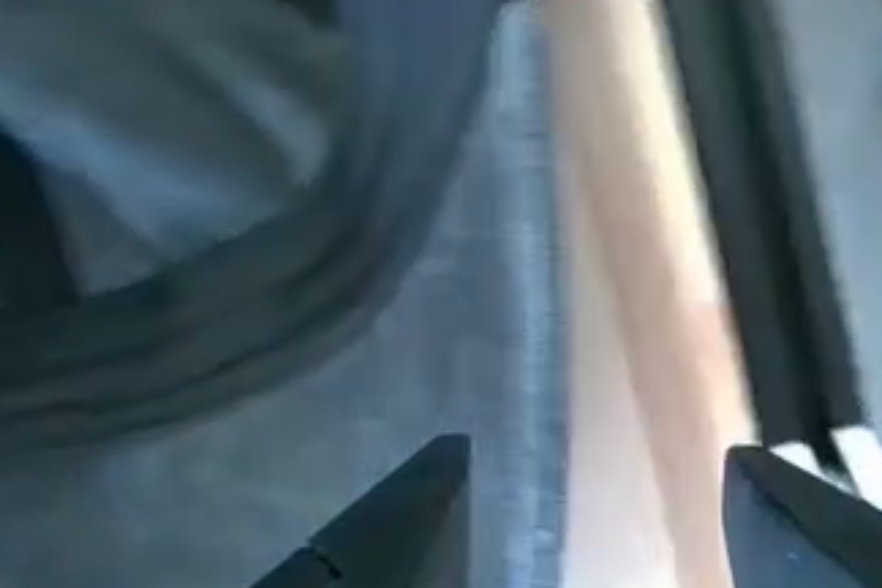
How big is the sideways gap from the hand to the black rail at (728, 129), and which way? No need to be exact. right 0.03 m
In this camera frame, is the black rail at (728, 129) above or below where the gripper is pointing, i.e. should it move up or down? up
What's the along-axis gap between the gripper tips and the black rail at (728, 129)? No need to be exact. 0.09 m
